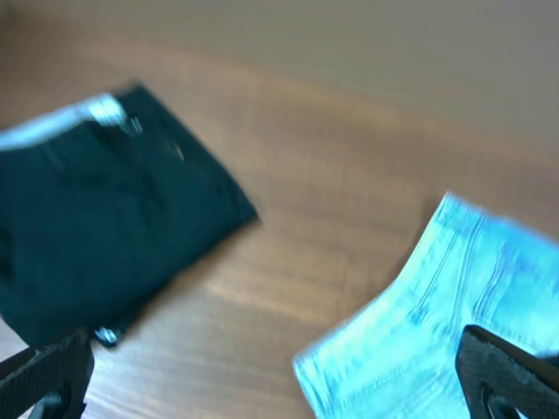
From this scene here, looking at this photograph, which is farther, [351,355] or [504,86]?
[504,86]

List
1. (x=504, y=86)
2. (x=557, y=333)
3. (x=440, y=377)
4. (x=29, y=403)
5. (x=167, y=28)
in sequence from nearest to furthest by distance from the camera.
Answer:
(x=29, y=403), (x=440, y=377), (x=557, y=333), (x=504, y=86), (x=167, y=28)

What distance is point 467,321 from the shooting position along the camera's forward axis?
465 millimetres

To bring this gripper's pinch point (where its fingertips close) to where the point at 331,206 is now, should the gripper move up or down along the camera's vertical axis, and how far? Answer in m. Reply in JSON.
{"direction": "up", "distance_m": 0.038}

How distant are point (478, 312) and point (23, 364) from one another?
1.674 ft

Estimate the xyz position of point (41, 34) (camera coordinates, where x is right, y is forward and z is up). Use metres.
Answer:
(-0.384, 0.604, 0.283)

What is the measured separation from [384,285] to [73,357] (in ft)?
1.424

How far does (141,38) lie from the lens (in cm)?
61.9

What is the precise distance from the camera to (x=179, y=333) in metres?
0.418

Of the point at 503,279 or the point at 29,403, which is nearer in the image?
the point at 29,403

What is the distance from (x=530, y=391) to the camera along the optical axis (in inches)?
2.72

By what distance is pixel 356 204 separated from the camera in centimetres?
52.8

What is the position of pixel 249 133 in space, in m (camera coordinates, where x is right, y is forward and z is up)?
(-0.044, 0.562, 0.113)

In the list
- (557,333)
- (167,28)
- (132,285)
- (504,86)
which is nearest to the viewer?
(132,285)

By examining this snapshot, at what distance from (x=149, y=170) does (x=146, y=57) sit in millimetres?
272

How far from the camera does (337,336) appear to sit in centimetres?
44.0

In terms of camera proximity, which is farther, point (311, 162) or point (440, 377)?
point (311, 162)

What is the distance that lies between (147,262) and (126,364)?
0.111 m

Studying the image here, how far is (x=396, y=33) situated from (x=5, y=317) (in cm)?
56.1

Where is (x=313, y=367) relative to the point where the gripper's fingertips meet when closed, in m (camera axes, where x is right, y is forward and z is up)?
(0.040, 0.325, -0.142)

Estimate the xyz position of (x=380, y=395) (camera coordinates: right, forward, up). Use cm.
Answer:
(11.1, 41.3, -20.4)

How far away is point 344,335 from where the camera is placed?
441mm

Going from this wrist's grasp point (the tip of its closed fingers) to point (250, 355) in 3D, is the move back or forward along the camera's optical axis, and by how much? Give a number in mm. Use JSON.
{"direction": "forward", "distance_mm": 323}

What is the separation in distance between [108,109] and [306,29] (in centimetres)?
29.1

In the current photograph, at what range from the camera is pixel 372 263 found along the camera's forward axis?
489 mm

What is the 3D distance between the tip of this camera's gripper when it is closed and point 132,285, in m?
0.331

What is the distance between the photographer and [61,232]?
0.382m
